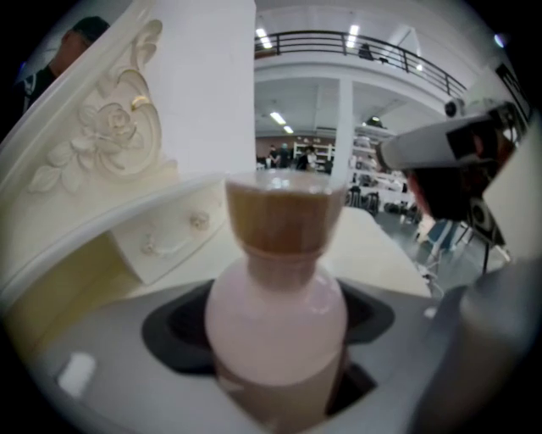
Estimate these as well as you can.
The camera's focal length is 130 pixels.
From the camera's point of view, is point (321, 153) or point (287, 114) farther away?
Point (321, 153).

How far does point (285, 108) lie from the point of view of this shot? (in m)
3.08 m.

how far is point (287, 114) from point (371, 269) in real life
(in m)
4.78 m.

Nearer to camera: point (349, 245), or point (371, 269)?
Point (371, 269).

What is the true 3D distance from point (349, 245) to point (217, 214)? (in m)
0.20 m.

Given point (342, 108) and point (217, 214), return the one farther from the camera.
Point (342, 108).

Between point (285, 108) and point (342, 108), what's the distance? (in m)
2.21 m.

